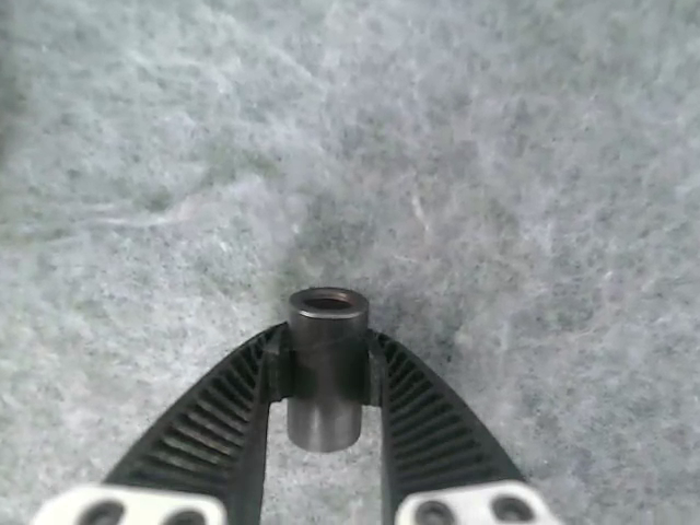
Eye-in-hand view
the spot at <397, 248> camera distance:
12 cm
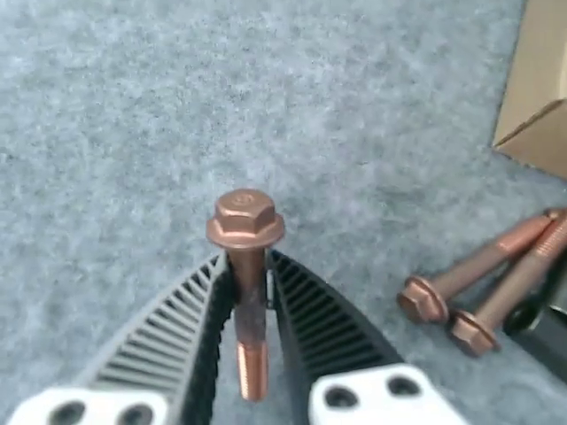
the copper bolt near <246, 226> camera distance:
10 cm
